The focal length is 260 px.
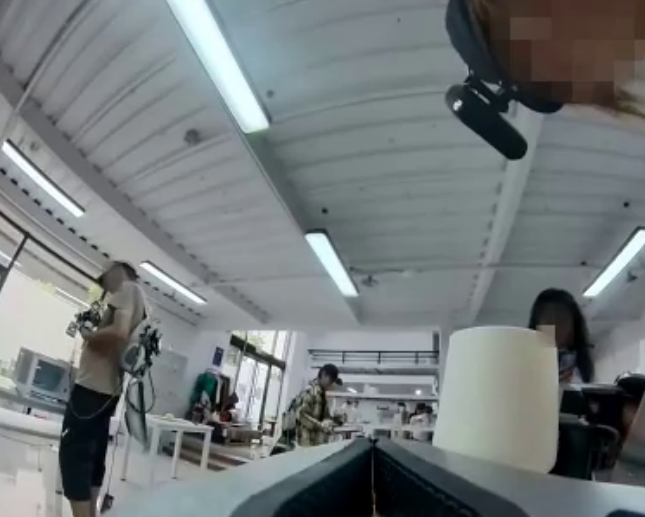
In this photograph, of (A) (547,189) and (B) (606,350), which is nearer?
(A) (547,189)

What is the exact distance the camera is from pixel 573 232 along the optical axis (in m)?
2.065

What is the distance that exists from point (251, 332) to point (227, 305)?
79.0 centimetres

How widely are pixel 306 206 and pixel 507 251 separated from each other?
2.276 metres

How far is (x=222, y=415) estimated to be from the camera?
4.840 meters

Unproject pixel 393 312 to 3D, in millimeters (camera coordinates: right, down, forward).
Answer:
(1197, 897, 4248)

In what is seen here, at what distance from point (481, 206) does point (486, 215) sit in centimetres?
13.9

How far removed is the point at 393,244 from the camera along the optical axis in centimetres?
288.9

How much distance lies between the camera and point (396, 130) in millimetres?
1842

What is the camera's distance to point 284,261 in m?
3.534

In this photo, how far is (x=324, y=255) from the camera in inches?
102.60

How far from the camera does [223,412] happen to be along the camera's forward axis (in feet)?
16.013

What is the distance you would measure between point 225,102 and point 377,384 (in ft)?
12.468

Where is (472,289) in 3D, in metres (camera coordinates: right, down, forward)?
(2.131, 0.386, 3.313)

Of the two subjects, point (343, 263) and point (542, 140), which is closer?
point (542, 140)

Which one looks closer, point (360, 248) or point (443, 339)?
point (360, 248)

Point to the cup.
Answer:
(497, 398)

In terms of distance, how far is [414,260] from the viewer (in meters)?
3.041
